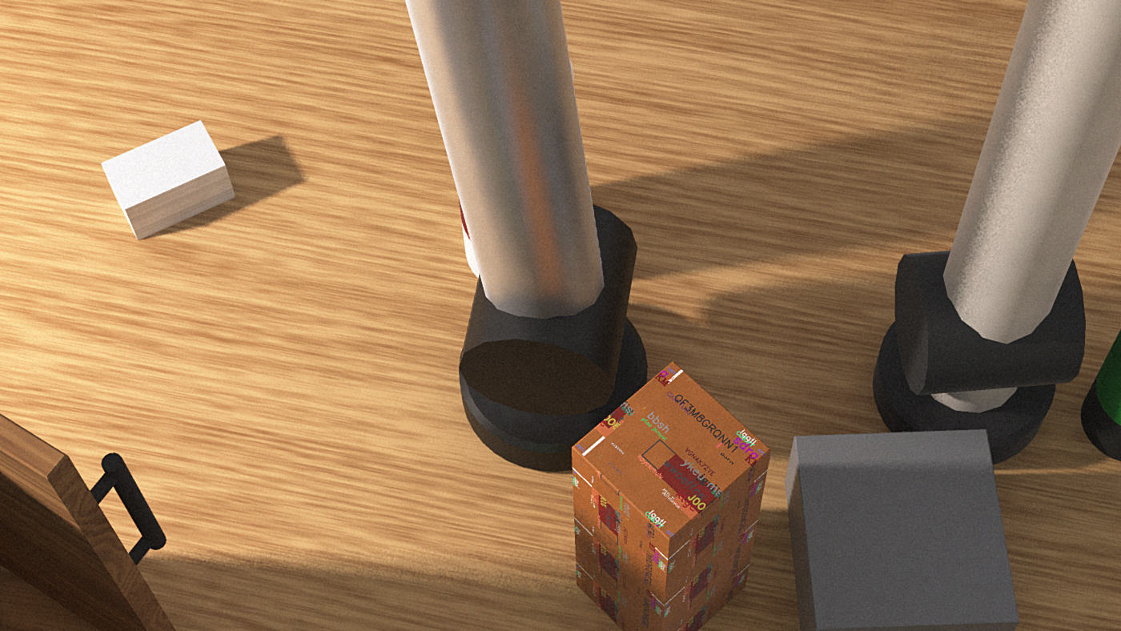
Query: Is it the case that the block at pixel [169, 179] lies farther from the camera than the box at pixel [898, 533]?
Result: yes
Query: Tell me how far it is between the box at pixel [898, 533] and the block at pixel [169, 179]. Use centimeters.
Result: approx. 53.2 cm
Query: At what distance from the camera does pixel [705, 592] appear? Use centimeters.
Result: approx. 98.5 cm
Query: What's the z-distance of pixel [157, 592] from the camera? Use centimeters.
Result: approx. 105.6 cm
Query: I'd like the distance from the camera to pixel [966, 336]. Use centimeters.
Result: approx. 98.9 cm
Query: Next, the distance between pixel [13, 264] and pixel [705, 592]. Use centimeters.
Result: approx. 52.9 cm
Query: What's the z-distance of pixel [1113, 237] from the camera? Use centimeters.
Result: approx. 116.9 cm
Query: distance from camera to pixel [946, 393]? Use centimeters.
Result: approx. 105.9 cm
